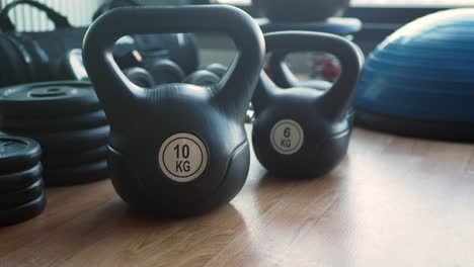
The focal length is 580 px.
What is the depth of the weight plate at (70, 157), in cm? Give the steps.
Opposite edges: (42, 162), (106, 153)
Real size ~ 9.1 cm
Size in the image = sqrt((106 - 42)**2 + (162 - 153)**2) = 65 px
Distance = focal length * real size / size in the image = 580 * 9.1 / 65 = 81.2 cm
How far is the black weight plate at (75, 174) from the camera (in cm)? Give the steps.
Opposite edges: (43, 177), (107, 170)
Real size ~ 9.3 cm
Size in the image = sqrt((107 - 43)**2 + (177 - 170)**2) = 64 px
Distance = focal length * real size / size in the image = 580 * 9.3 / 64 = 84.3 cm
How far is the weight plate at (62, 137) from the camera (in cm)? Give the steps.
Opposite edges: (14, 134), (109, 126)
Real size ~ 13.3 cm
Size in the image = sqrt((109 - 14)**2 + (134 - 126)**2) = 95 px
Distance = focal length * real size / size in the image = 580 * 13.3 / 95 = 81.2 cm
